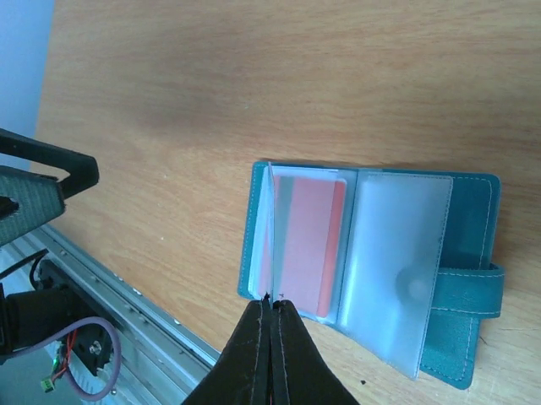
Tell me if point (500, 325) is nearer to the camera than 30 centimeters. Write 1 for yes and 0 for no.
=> 1
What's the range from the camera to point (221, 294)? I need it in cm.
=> Approximately 27.5 centimeters.
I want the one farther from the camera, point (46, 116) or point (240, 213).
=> It would be point (46, 116).
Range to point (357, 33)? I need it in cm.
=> Roughly 21.3 centimeters.
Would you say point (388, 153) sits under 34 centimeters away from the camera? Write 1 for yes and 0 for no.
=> 1
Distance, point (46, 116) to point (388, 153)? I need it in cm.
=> Just about 53.9 centimeters.
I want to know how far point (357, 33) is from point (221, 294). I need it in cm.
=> 21.9 centimeters
